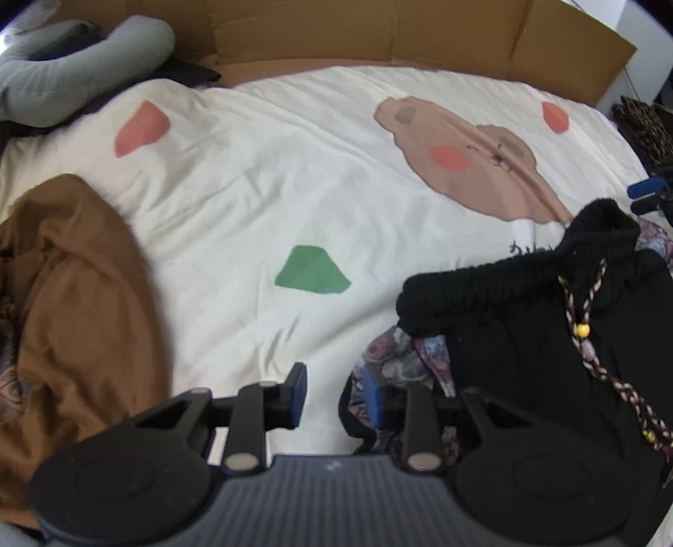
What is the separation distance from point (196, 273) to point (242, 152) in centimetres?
13.2

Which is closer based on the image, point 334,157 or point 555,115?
point 334,157

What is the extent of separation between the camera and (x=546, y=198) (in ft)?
0.854

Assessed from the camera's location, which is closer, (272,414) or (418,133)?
(272,414)

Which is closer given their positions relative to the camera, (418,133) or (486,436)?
(486,436)

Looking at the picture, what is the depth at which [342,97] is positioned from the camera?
31.5cm

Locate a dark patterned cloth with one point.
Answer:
(644, 126)

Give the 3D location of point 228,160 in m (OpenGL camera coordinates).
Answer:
(-0.101, 0.132, -0.267)

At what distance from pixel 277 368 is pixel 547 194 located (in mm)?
317

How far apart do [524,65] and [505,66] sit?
37 mm

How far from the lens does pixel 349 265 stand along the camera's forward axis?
232 millimetres

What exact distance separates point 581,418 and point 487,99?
1.370ft

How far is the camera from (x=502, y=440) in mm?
61

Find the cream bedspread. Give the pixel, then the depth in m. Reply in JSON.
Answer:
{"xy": [295, 202], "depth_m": 0.253}

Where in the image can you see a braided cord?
(591, 363)

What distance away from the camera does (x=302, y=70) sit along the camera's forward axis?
38.6cm

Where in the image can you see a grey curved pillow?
[80, 72]

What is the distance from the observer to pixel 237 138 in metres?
0.280

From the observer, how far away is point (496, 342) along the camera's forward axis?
0.182 m

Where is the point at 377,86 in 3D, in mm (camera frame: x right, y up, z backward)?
(56, 266, -323)

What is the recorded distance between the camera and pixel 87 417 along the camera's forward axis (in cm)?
14.8

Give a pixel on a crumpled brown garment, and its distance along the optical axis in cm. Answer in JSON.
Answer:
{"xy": [72, 303], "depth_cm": 18.2}
